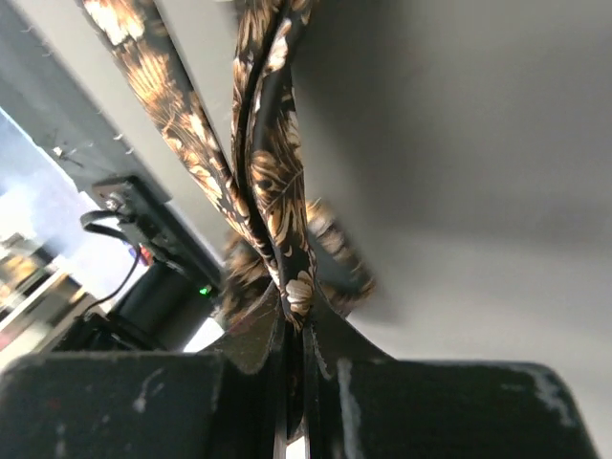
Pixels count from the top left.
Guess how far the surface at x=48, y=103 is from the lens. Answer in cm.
22.5 centimetres.
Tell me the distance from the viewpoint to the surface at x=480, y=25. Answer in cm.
8.4 centimetres.
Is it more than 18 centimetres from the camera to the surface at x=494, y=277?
No.
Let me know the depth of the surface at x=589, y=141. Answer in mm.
90 millimetres.
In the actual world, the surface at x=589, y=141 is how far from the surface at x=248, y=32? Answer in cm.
8.8 centimetres.
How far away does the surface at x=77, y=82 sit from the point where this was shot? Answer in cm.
19.5 centimetres.
